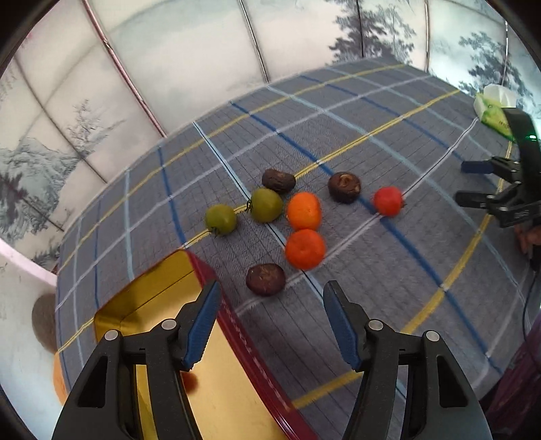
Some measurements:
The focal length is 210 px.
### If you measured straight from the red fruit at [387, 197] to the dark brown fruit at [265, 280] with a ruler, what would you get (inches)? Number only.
5.8

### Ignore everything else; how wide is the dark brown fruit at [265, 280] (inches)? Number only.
1.4

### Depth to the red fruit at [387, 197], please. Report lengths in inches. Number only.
7.5

